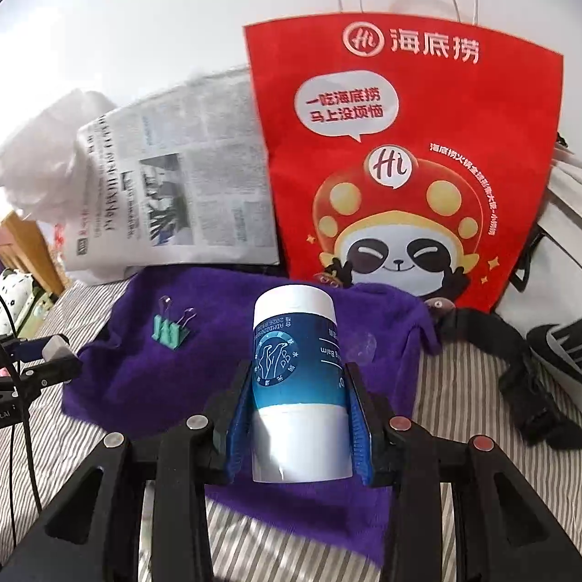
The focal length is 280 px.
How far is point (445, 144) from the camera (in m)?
0.157
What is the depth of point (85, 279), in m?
0.368
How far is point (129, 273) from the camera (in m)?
0.381
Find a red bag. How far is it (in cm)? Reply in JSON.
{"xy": [411, 132], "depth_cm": 16.1}
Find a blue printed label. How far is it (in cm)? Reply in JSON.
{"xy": [296, 346], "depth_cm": 9.6}
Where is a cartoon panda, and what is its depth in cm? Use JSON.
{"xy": [409, 232], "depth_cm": 21.4}
